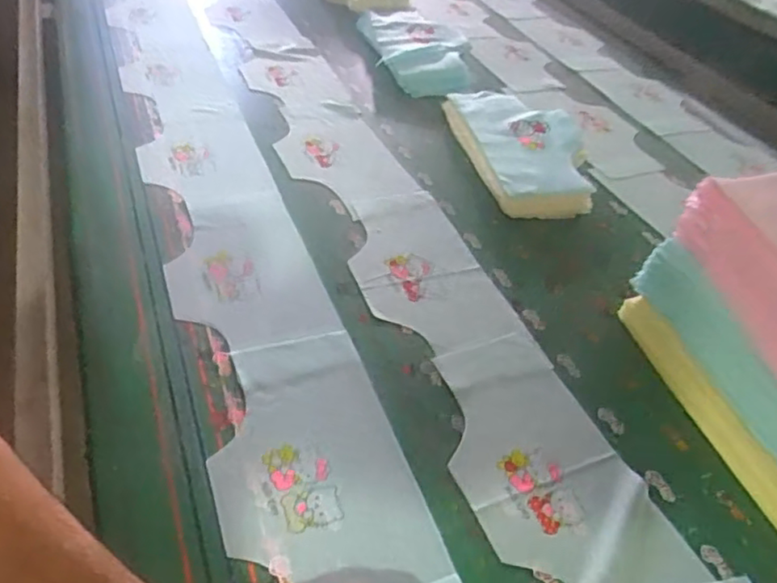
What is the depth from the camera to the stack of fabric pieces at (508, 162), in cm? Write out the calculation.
Edges: (446, 97), (590, 210)
Real size across the line of sight: about 29.3 cm
Apparent size = sqrt((590 - 446)^2 + (210 - 97)^2) = 183 px
Focal length: about 620 px
Depth = focal length * real size / apparent size = 620 * 29.3 / 183 = 99.3 cm
